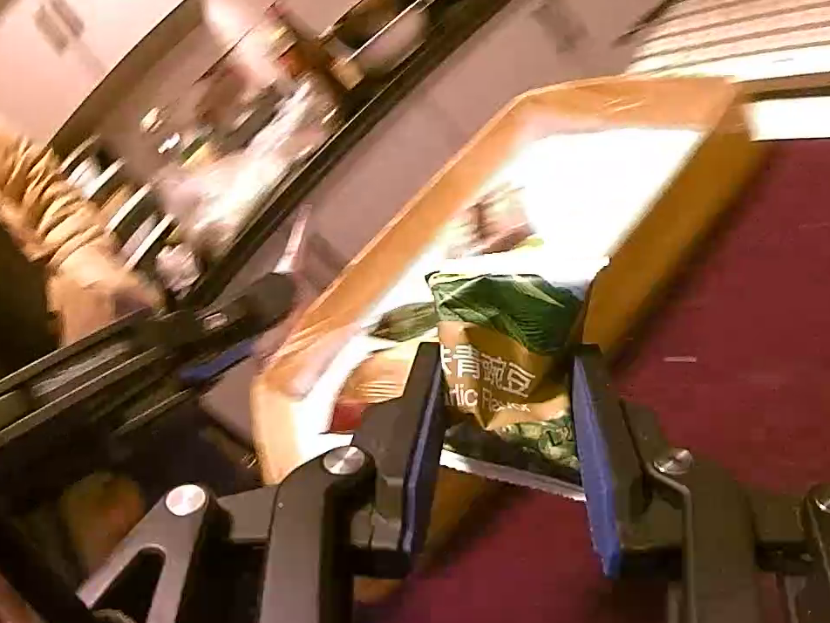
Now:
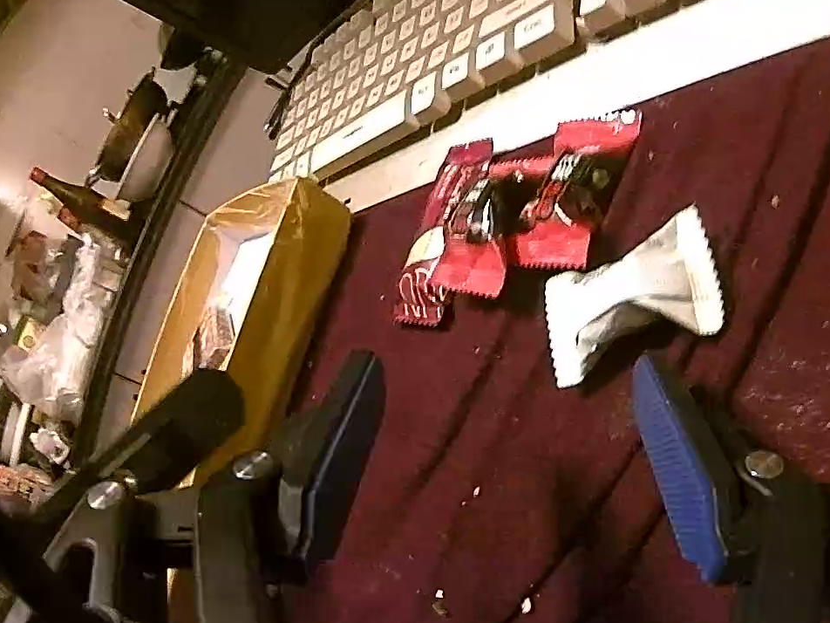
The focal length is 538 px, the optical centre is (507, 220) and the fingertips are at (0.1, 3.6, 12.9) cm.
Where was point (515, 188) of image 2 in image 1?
out of view
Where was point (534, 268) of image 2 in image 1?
out of view
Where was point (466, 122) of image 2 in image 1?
out of view
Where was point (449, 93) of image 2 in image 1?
out of view
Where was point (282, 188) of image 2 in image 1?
[678, 84]
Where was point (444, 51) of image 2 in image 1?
out of view
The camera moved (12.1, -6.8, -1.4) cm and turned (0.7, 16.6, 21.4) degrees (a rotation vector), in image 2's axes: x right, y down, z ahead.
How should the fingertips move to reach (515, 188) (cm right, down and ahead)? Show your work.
Same point in image 1: out of view, so can't triangulate
Depth by eye: about 18.7 cm
Right of the camera = (x - centre x) * depth / focal length = (515 - 507) * 18.7 / 538 = 0.3 cm
Down from the camera = (y - centre y) * depth / focal length = (188 - 220) * 18.7 / 538 = -1.1 cm
Offset = (right, down, depth) - fingertips = (0.3, -1.1, 18.7) - (0.1, 3.6, 12.9) = (0.2, -4.7, 5.8) cm
Between the fingers? no
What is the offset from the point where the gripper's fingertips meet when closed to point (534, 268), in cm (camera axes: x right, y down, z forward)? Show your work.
Same point in image 1: out of view, so can't triangulate
Depth by eye: about 18.5 cm
Right of the camera = (x - centre x) * depth / focal length = (534 - 507) * 18.5 / 538 = 0.9 cm
Down from the camera = (y - centre y) * depth / focal length = (268 - 220) * 18.5 / 538 = 1.7 cm
Offset = (right, down, depth) - fingertips = (0.9, 1.7, 18.5) - (0.1, 3.6, 12.9) = (0.8, -1.9, 5.6) cm
Between the fingers? no
